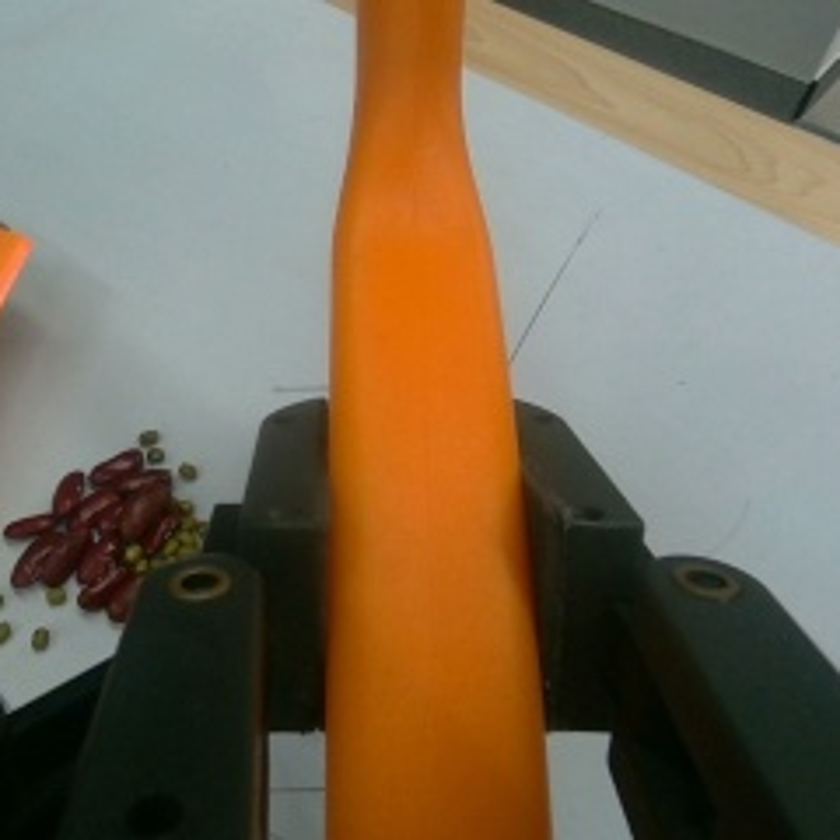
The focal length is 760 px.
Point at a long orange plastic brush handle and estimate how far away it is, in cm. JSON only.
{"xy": [435, 726], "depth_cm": 7.4}
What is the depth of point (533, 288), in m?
0.261
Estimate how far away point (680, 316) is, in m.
0.253
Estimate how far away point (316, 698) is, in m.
0.080
